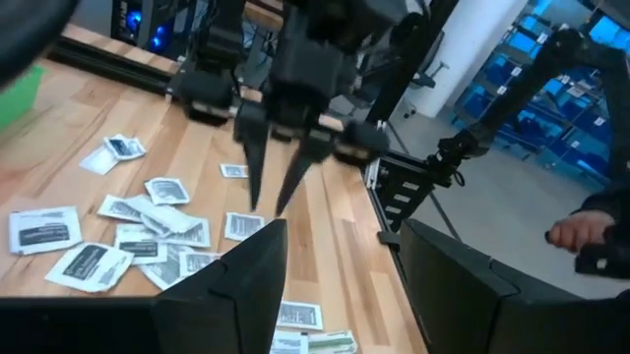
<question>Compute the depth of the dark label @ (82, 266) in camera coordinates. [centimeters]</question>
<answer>~30.4 centimeters</answer>
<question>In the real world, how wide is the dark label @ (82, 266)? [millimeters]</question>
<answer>~24 millimeters</answer>
